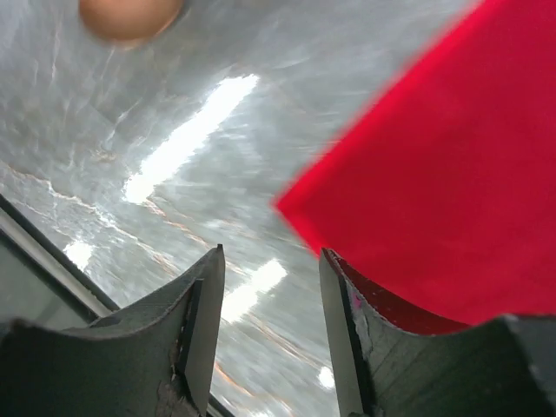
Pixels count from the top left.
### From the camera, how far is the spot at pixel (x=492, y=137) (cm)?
17.2 centimetres or so.

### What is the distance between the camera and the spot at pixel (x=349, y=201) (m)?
The spot at pixel (x=349, y=201) sits about 0.185 metres away.

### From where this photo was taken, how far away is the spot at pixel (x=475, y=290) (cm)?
Roughly 19.1 centimetres.

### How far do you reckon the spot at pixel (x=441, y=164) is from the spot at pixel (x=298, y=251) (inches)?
Around 3.5 inches, point to point.

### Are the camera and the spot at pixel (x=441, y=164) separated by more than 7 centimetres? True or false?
True.

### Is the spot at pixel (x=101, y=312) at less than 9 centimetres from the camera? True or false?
False.

